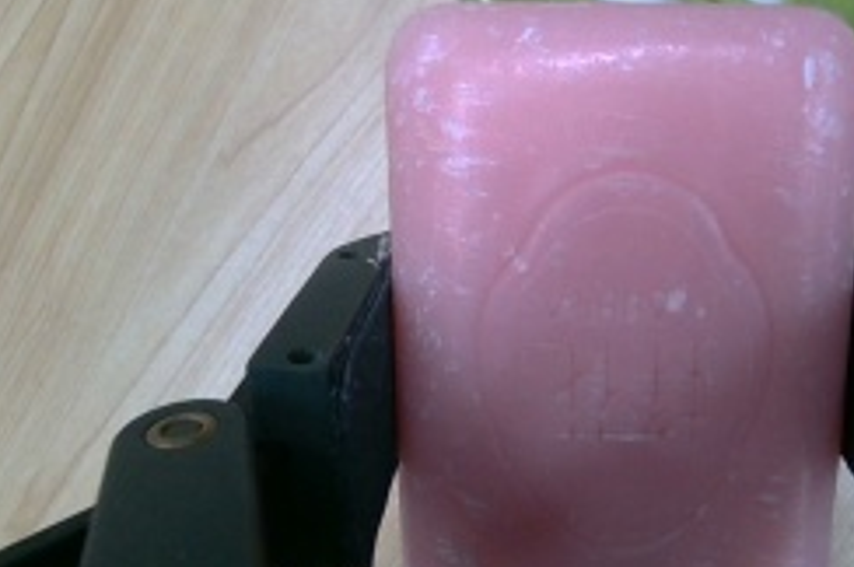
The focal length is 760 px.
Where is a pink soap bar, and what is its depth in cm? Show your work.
Pixel: (624, 138)
Edge pixels: (397, 327), (845, 327)
Span in pixels = 845 − 397 = 448 px
Actual span ≈ 4.6 cm
Depth = focal length × actual span / span in pixels = 760 × 4.6 / 448 = 7.8 cm
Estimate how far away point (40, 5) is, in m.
0.192
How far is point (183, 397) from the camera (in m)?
0.199
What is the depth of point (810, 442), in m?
0.079
